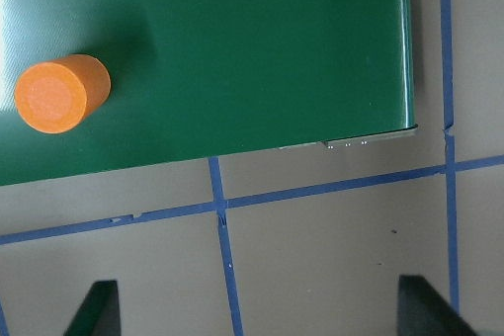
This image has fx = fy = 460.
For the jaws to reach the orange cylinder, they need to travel 0.11 meters to the left, 0.06 meters up and 0.13 meters forward.
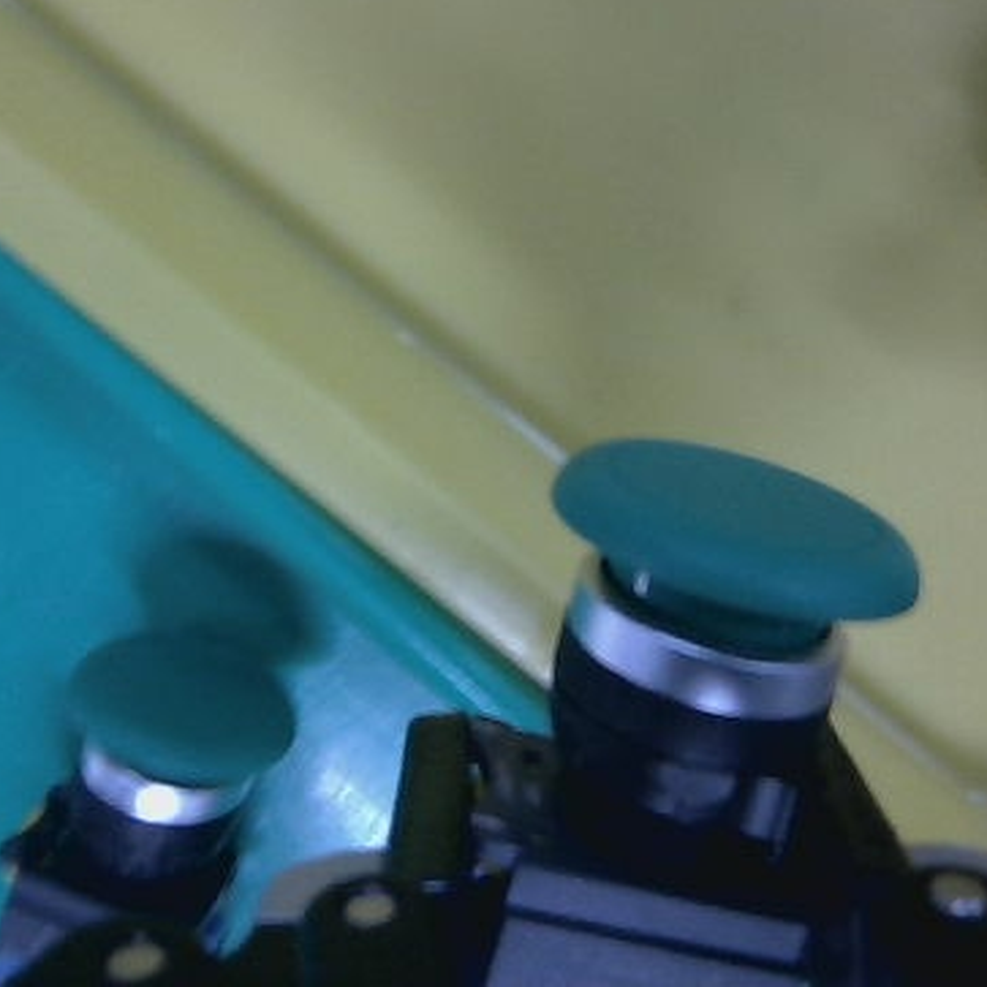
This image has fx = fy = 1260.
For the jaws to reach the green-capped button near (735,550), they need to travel 0.01 meters to the right, 0.04 meters up and 0.02 meters back.
